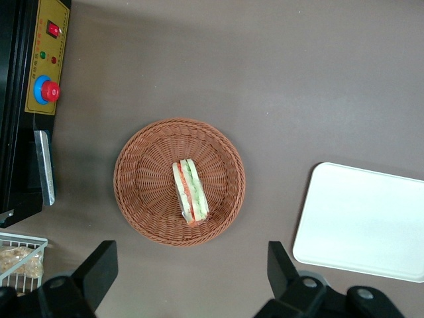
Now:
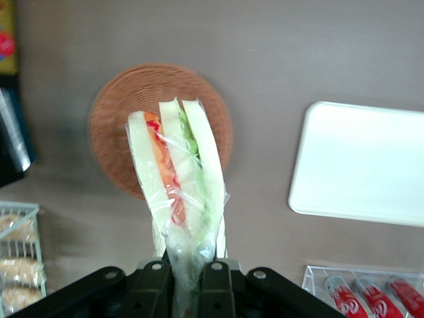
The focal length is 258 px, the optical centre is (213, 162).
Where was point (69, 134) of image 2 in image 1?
[92, 173]
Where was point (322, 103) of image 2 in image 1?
[327, 163]
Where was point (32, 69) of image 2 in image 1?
[67, 111]
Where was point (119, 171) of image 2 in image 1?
[136, 212]
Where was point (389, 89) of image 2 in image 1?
[383, 155]
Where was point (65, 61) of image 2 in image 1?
[99, 107]
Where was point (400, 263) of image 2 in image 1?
out of view
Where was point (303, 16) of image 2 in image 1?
[312, 90]
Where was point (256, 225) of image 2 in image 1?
[260, 272]
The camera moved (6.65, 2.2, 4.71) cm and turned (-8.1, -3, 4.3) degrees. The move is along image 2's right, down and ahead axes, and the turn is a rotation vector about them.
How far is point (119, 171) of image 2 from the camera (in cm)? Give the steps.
In image 1: (136, 212)
Lens distortion: small
Corrected for the turn = (136, 212) rotated by (8.1, 3, -4.3) degrees = (154, 179)
Disparity in x = 154 - 119 = 35 px
Pixels from centre = 154 - 213 = -59 px
Depth = (focal length · move right - pixels from centre · move ahead) / disparity = (258 · 6.65 - (-59) · 4.71) / 35 = (1715.7 - (-277.89)) / 35 = 1993.59 / 35 = 57.0 cm
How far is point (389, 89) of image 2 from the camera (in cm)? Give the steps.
In image 1: (383, 155)
Lens distortion: small
Corrected for the turn = (383, 155) rotated by (8.1, 3, -4.3) degrees = (404, 103)
Disparity in x = 404 - 389 = 15 px
Pixels from centre = 404 - 213 = 191 px
Depth = (focal length · move right - pixels from centre · move ahead) / disparity = (258 · 6.65 - 191 · 4.71) / 15 = (1715.7 - 899.61) / 15 = 816.09 / 15 = 54.4 cm
